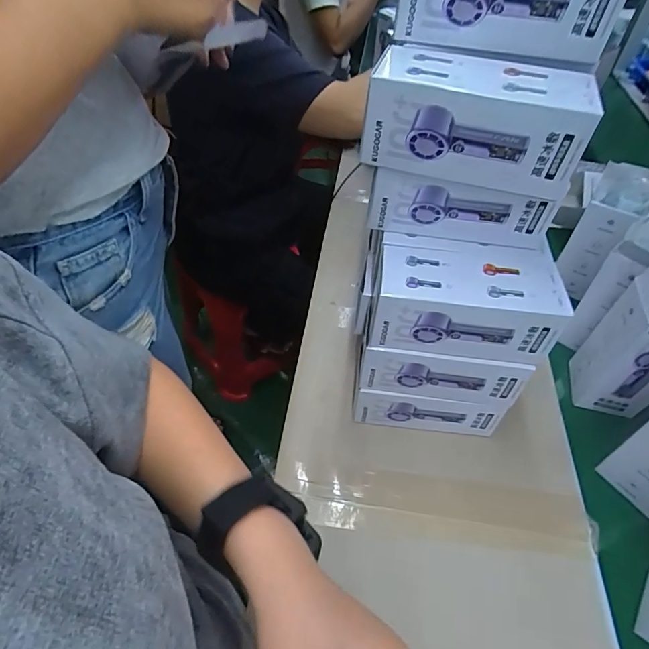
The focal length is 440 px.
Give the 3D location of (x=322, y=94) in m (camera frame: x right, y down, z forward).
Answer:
(-0.003, -0.384, 0.738)

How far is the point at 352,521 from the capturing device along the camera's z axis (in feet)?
1.522

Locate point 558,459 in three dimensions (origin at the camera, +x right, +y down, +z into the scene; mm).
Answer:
(326, 188, 615)

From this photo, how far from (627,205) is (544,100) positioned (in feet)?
1.193

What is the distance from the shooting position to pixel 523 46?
1.153ft

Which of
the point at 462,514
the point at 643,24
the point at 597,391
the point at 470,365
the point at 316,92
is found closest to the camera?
the point at 470,365

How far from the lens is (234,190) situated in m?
1.103

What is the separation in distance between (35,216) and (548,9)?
0.429 metres

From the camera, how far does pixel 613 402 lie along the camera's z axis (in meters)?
0.542

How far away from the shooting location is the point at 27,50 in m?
0.301

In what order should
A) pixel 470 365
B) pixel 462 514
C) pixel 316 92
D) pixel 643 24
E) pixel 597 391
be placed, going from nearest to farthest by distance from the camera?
pixel 470 365 < pixel 462 514 < pixel 597 391 < pixel 316 92 < pixel 643 24

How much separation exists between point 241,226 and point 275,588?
3.407 feet

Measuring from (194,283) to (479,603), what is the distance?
1078mm

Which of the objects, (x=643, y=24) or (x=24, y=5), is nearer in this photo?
(x=24, y=5)

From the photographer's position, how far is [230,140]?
99.5 centimetres

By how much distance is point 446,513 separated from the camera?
1.565 feet

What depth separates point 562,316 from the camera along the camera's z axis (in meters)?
0.370

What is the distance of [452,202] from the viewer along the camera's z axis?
15.68 inches

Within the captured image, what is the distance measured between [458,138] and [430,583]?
450 mm

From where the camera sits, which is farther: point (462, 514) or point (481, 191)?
point (462, 514)

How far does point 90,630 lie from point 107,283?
0.324 metres

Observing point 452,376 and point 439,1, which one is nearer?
point 439,1

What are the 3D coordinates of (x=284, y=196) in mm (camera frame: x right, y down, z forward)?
(-96, -308, 1066)
